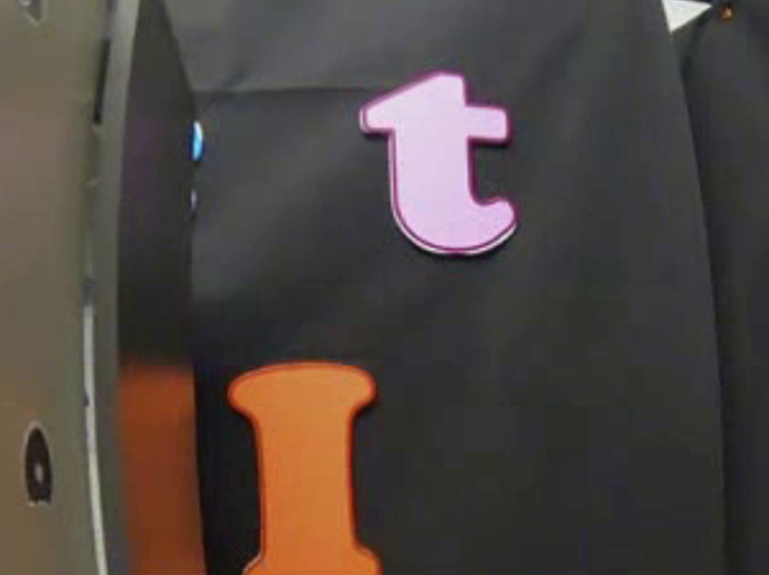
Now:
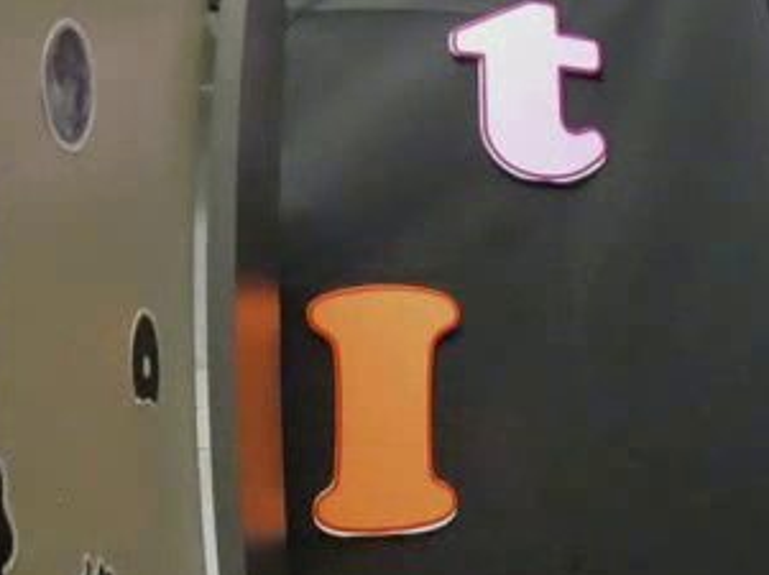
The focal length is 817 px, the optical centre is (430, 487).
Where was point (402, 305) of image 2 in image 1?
[319, 382]
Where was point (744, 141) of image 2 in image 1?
[653, 201]
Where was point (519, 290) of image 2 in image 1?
[435, 360]
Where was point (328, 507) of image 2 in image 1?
out of view
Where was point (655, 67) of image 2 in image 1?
[564, 131]
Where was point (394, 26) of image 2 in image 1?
[308, 105]
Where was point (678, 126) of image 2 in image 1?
[587, 190]
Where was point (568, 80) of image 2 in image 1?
[477, 150]
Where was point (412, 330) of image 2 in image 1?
[330, 406]
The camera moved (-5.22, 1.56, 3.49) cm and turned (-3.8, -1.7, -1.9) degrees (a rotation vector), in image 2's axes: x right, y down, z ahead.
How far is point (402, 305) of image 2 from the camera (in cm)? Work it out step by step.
Same point in image 1: (319, 382)
Lens distortion: too large to triangulate
Depth by eye ≈ 71.2 cm
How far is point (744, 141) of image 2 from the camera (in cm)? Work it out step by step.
Same point in image 1: (653, 201)
Lens distortion: too large to triangulate
Depth by eye ≈ 73.2 cm
